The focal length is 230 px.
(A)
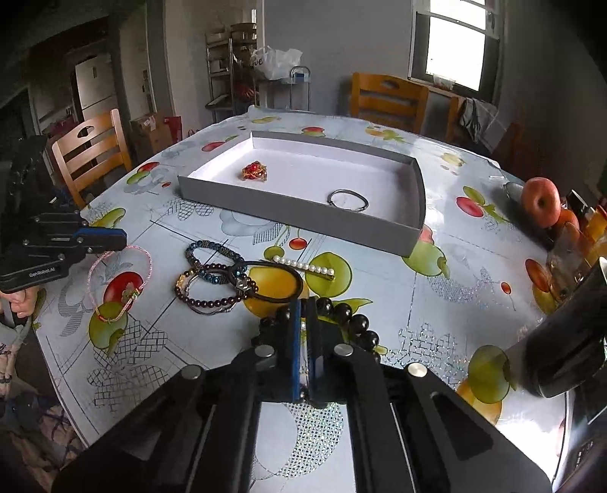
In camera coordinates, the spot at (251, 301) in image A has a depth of 185 mm.
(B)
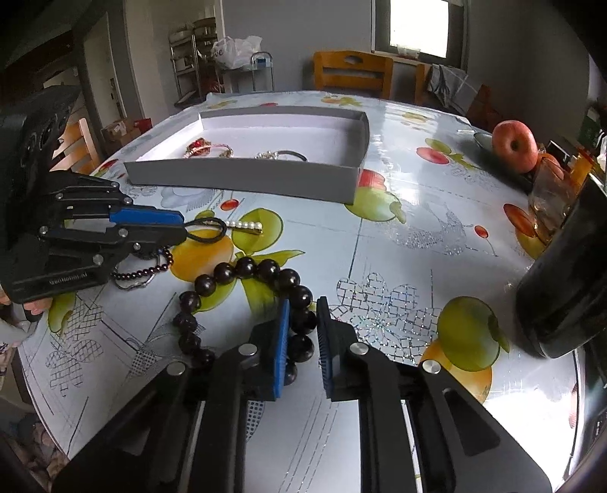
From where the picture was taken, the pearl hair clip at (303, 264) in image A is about 209 mm away.
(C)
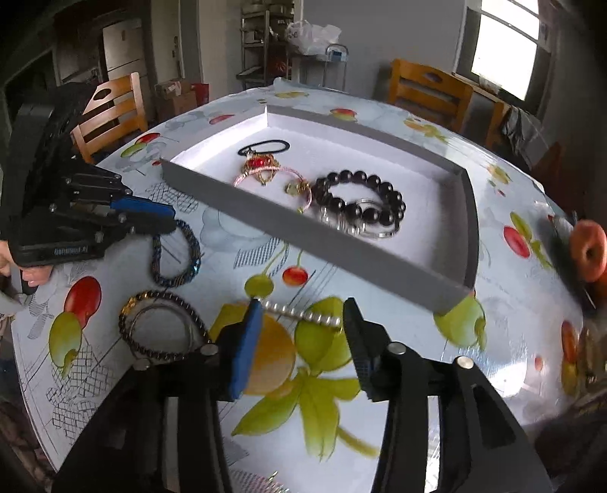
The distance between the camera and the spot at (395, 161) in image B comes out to 261 mm.
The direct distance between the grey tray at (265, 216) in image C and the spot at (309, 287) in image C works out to 61 mm.
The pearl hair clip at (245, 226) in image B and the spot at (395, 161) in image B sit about 203 mm from each other.
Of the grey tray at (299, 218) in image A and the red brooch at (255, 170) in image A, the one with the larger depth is the red brooch.
